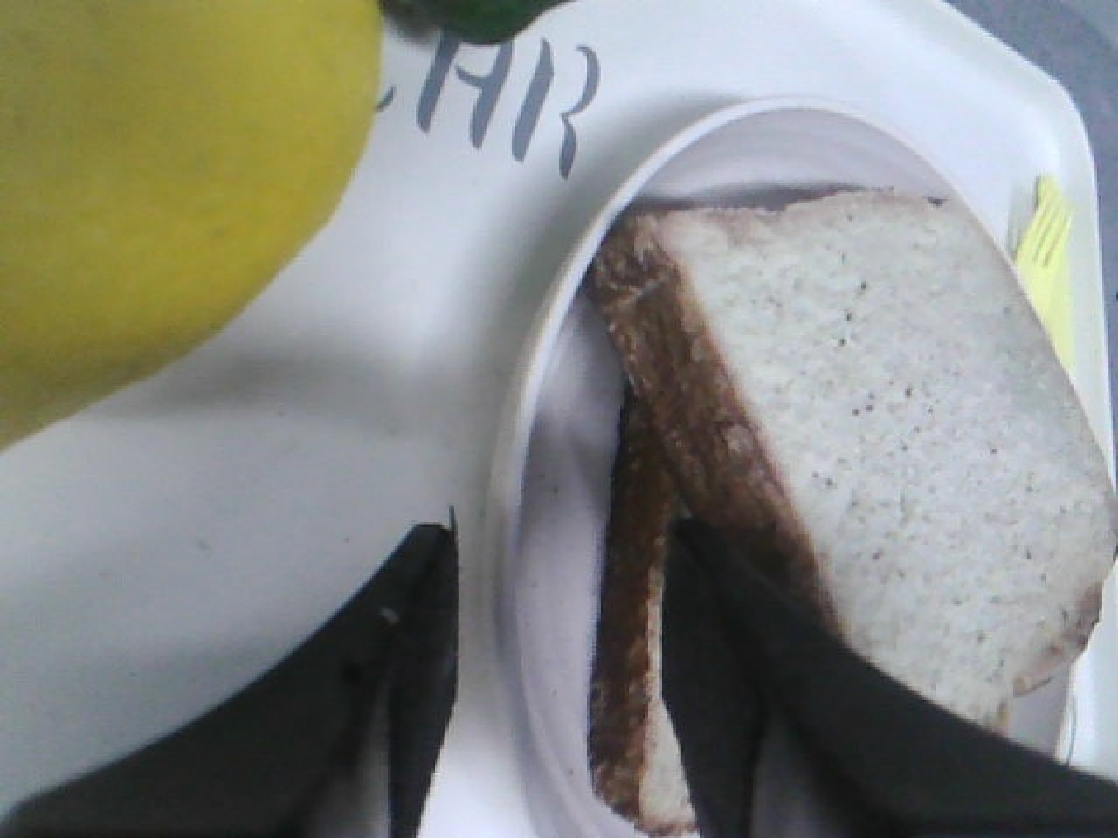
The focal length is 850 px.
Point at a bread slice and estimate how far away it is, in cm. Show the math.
Position in the image: (851, 384)
Endpoints: (762, 212), (1006, 701)
Apparent size = √((1006 - 762)² + (701 - 212)²) = 546 px
Actual size ≈ 10.3 cm
Distance = focal length × actual size / apparent size = 850 × 10.3 / 546 = 16.0 cm
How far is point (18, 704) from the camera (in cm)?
12.0
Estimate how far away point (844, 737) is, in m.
0.068
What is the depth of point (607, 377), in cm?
18.5
